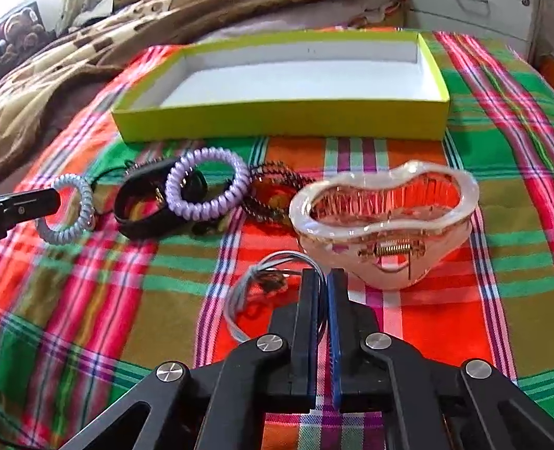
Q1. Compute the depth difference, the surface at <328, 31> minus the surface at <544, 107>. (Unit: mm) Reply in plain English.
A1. 81 mm.

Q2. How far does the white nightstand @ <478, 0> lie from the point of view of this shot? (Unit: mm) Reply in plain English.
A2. Depth: 557 mm.

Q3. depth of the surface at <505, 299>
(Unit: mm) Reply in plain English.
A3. About 125 mm from the camera.

